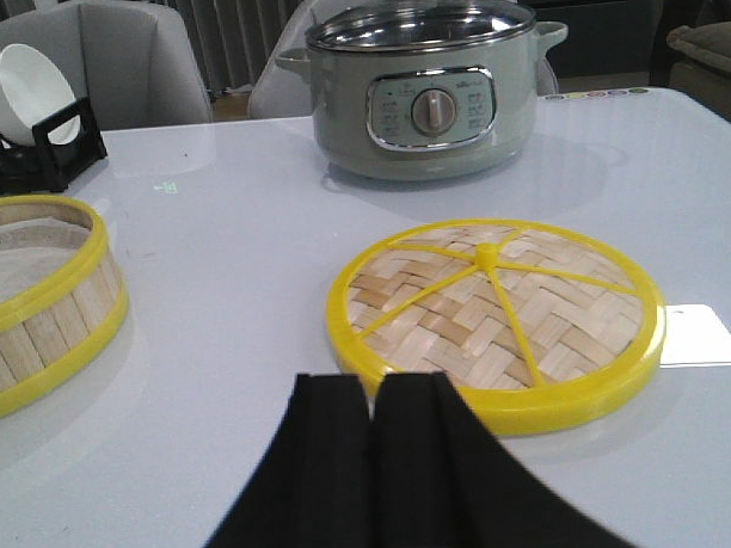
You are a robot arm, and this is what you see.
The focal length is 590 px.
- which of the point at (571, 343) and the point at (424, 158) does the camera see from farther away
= point at (424, 158)
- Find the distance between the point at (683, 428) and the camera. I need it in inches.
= 12.4
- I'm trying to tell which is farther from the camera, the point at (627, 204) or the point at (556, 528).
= point at (627, 204)
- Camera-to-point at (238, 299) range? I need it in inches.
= 18.0
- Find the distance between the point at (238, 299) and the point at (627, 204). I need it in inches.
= 13.9
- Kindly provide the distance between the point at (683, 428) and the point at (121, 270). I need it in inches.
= 17.2
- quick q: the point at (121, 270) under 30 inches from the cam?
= yes
